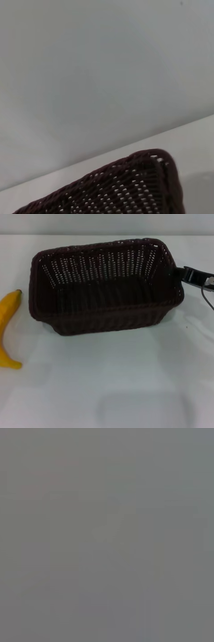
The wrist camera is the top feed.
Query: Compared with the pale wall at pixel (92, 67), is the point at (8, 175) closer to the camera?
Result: no
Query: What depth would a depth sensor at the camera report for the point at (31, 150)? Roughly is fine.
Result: ~54 cm
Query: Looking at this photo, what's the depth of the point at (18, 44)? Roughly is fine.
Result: ~39 cm
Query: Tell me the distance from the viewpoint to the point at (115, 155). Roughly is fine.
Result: ~48 cm
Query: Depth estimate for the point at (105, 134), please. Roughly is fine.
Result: ~48 cm
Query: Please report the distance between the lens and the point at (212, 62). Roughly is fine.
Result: ~36 cm
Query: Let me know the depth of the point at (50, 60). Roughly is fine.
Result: ~40 cm
